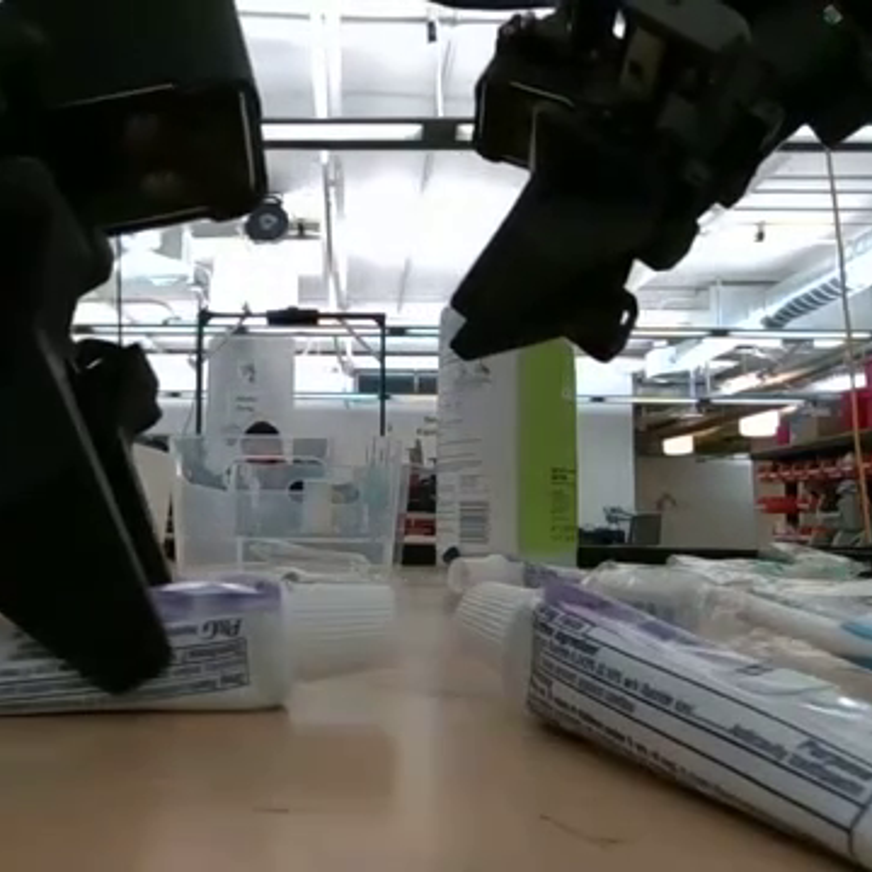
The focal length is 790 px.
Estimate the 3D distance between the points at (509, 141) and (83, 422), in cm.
26.0
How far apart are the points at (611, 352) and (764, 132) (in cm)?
10.8
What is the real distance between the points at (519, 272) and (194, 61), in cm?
16.4
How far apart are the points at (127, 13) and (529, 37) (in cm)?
21.2
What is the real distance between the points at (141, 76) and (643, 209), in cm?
18.9
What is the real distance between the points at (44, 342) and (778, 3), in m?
0.337
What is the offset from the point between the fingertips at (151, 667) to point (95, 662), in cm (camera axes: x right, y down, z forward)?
-0.5, -0.6, -1.8
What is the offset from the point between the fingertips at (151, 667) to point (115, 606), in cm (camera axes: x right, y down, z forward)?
-0.2, -1.5, -1.7
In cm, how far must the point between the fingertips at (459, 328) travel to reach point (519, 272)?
3.3
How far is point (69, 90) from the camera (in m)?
0.150
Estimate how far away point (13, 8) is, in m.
0.158
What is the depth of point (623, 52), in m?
0.272
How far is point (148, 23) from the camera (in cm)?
15.6
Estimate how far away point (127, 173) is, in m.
0.175
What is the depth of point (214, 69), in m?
0.153
